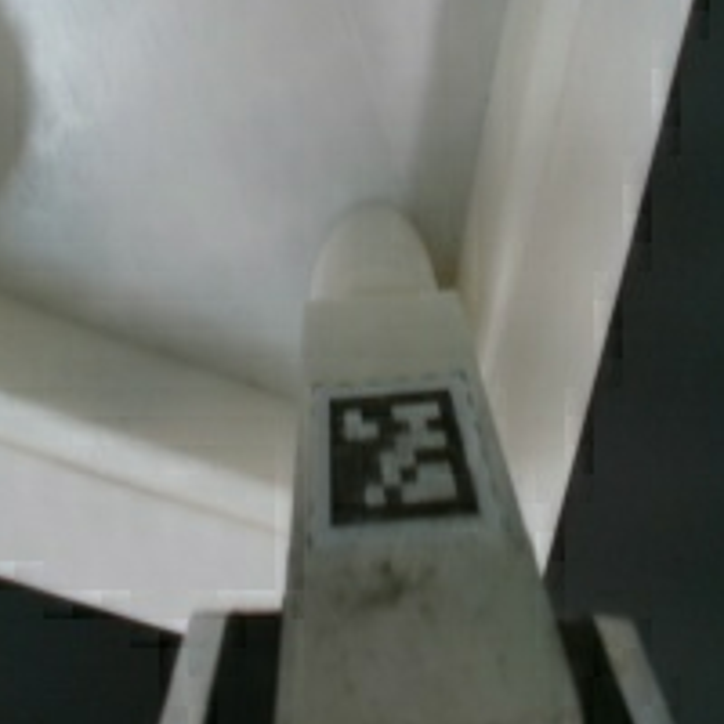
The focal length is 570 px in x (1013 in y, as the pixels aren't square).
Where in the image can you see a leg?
[400,497]

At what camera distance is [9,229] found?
0.141 m

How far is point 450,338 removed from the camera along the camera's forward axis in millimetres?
96

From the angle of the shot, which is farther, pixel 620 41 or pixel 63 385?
pixel 63 385

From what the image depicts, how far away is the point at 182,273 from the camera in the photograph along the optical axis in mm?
145

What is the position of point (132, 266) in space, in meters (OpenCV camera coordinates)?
(-0.058, -0.014, 0.144)

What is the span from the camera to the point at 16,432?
5.02 inches

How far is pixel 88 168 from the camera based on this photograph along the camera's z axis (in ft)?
0.453

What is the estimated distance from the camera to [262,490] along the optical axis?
0.133 metres

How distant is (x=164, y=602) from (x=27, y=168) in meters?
0.067

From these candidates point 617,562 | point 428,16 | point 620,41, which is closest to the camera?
point 620,41

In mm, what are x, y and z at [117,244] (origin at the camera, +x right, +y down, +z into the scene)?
(-61, -16, 143)

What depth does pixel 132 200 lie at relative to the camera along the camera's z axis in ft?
0.460

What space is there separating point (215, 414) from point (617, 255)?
0.094 meters

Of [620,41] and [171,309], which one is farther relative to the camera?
[171,309]

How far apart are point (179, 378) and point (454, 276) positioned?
0.072m

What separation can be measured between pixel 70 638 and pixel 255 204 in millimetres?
98

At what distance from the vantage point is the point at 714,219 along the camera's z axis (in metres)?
0.148
